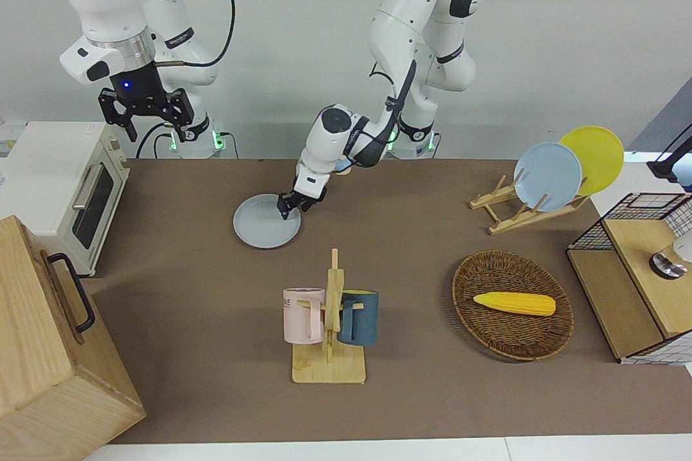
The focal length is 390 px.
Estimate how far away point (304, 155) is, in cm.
93.2
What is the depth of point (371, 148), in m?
0.922
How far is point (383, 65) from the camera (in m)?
0.873
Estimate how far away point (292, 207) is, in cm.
105.8
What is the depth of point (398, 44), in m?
0.837
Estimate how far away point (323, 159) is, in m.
0.896
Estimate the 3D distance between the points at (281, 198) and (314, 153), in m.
0.183
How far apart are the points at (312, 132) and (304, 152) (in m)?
0.066
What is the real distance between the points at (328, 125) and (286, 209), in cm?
29.8
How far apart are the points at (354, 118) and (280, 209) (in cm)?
30.3
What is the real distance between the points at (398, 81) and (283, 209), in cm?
41.9
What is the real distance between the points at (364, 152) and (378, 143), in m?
0.038
